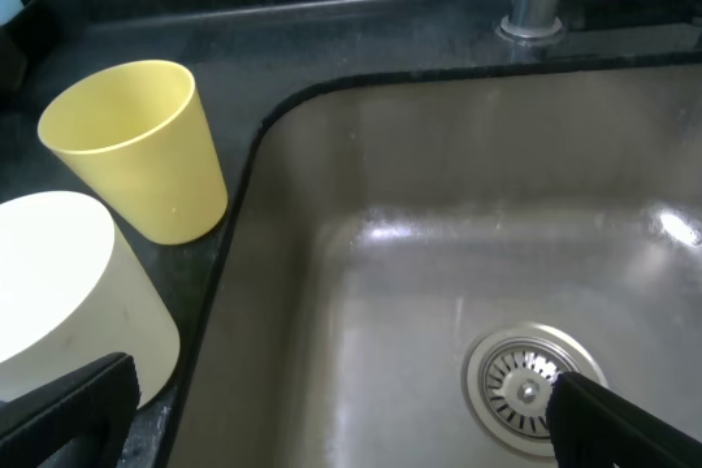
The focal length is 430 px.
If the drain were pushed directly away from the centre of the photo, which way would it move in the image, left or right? Right
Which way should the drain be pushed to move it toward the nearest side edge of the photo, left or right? Right
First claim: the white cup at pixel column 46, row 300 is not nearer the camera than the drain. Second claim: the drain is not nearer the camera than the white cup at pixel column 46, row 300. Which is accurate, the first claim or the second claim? The second claim
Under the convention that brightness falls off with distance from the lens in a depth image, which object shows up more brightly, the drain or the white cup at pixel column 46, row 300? The white cup
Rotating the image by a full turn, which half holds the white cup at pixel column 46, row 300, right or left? Left
